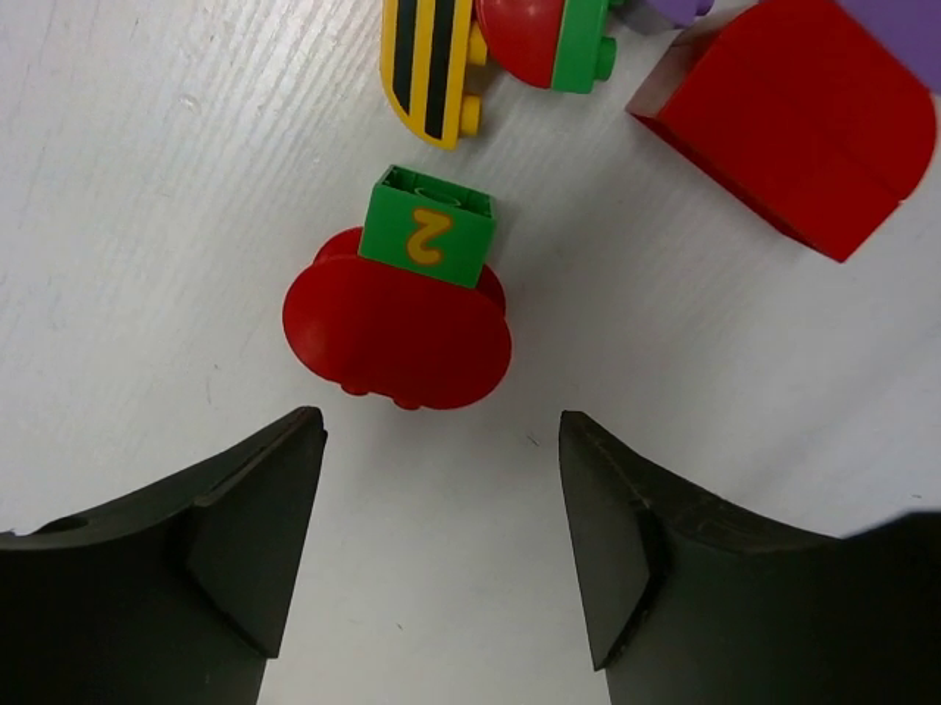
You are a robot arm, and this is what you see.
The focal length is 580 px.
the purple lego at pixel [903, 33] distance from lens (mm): 124
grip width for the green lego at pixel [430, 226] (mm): 31
